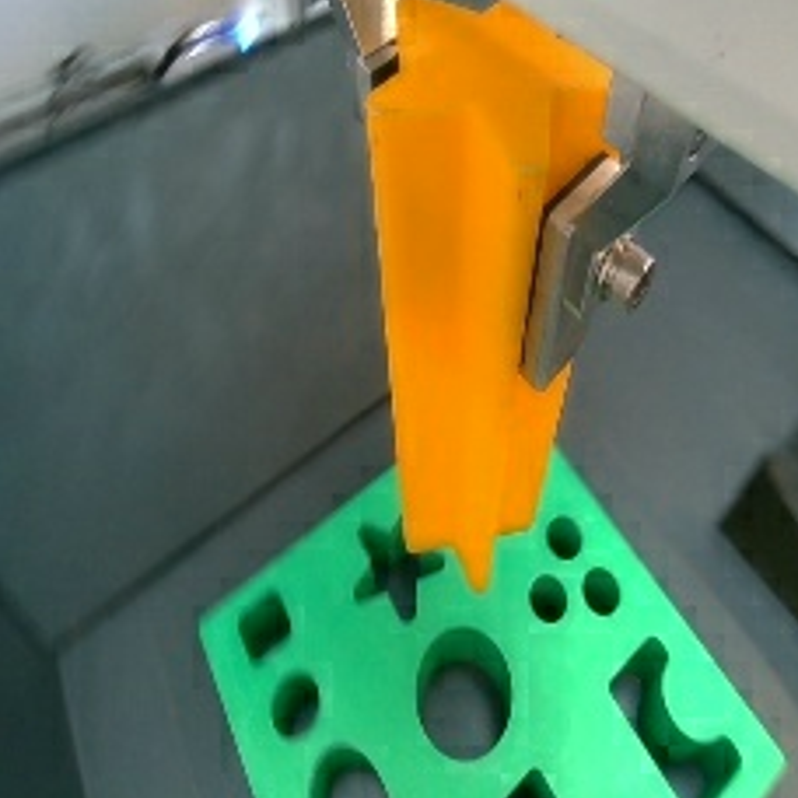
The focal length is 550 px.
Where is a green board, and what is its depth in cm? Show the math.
Pixel: (607, 708)
Opposite edges: (204, 642), (698, 642)
Size in pixels = 698 - 204 = 494 px
True size ~ 27.7 cm
Distance = focal length * true size / size in pixels = 550 * 27.7 / 494 = 30.8 cm
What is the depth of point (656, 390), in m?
0.442
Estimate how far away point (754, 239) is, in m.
0.520
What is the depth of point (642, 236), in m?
0.527
